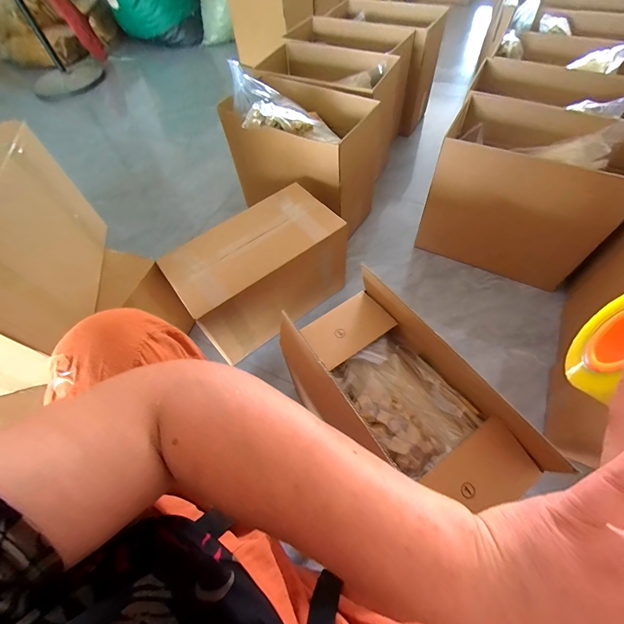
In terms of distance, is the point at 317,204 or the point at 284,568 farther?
the point at 317,204

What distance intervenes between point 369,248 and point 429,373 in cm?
62.9

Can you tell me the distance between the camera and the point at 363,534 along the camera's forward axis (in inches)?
6.72

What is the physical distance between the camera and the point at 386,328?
600mm

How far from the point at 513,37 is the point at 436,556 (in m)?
1.378

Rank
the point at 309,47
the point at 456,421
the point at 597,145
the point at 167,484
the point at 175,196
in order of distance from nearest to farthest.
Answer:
the point at 167,484 → the point at 456,421 → the point at 597,145 → the point at 309,47 → the point at 175,196

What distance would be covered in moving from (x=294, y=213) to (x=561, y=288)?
2.540ft

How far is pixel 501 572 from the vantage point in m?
0.156

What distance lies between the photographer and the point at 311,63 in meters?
1.202

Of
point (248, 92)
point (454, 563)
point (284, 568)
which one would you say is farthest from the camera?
point (248, 92)

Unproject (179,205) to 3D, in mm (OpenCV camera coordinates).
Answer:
(-526, -423, 1244)

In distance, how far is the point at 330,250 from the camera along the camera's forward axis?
2.650 ft

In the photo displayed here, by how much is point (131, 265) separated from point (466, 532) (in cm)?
84.6

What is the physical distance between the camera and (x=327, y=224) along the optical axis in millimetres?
766

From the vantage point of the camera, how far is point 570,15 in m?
1.062

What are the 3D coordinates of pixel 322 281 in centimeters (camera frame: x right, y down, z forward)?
(3.1, -8.7, 88.6)

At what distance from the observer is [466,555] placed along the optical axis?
0.161 metres

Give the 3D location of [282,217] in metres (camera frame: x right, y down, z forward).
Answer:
(-0.075, -0.236, 0.782)

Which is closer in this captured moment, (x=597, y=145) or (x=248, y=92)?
(x=597, y=145)

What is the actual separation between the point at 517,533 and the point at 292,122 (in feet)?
2.990

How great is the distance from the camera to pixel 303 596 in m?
0.369

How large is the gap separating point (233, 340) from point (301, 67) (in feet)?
3.586

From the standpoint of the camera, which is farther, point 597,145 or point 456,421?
point 597,145
